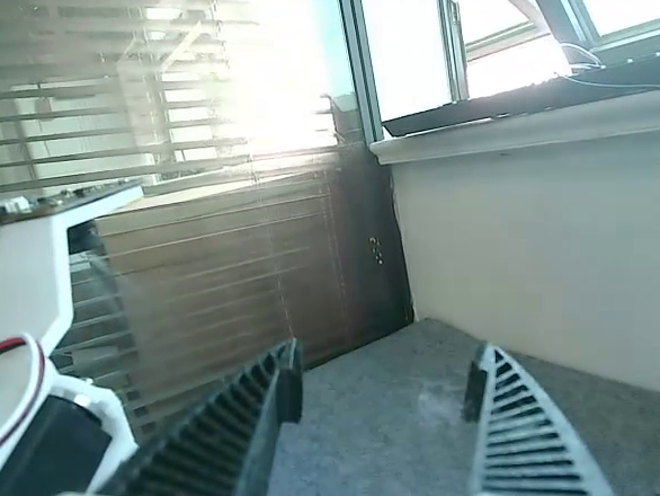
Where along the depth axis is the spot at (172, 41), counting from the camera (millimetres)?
608

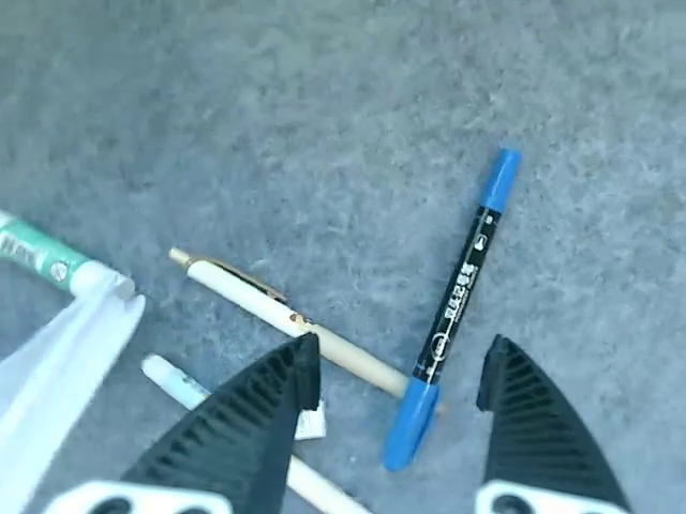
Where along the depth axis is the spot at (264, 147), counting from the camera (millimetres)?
226

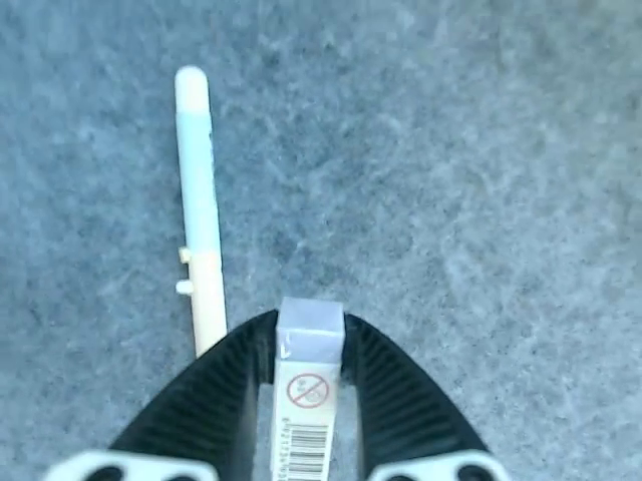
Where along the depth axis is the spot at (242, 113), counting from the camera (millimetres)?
165

